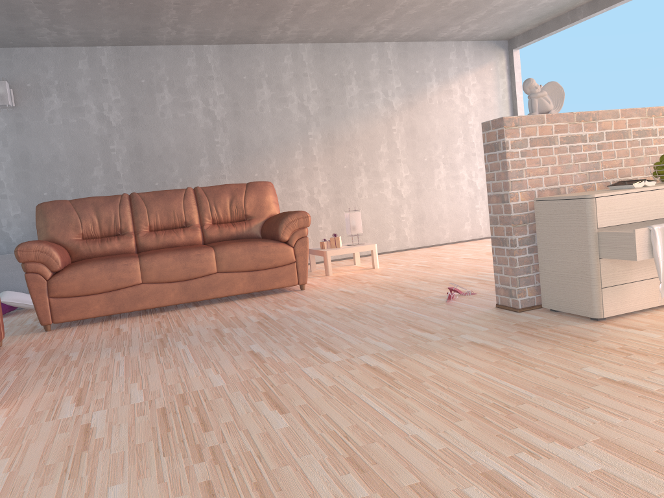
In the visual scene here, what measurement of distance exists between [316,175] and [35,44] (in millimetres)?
3045

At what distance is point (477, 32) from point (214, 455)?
20.7 feet

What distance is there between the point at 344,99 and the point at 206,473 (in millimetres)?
5537

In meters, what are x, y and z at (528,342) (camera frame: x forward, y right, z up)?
(2.55, 0.87, -0.41)

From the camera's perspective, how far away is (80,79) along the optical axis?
18.6 ft

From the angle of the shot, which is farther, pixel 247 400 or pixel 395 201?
pixel 395 201

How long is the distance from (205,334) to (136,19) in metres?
3.15

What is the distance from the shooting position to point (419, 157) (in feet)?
22.8

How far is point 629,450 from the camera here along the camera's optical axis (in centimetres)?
148

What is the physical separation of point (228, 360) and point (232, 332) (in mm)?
625

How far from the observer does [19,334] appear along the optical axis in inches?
163

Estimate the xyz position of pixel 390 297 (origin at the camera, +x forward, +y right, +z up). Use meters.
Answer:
(4.00, 0.41, -0.34)

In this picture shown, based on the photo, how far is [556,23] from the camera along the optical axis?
6489 mm

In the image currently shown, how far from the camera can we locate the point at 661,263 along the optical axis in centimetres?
257

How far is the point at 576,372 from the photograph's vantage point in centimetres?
210

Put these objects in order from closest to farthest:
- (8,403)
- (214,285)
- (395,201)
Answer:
1. (8,403)
2. (214,285)
3. (395,201)

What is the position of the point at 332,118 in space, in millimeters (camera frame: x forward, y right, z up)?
(6568, 4, 1485)

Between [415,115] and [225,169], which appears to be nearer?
[225,169]

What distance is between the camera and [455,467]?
1493 millimetres

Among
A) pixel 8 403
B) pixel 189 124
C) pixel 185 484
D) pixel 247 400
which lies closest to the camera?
pixel 185 484

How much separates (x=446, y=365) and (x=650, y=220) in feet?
4.93

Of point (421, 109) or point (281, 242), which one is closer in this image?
point (281, 242)

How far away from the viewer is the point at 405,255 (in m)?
6.43
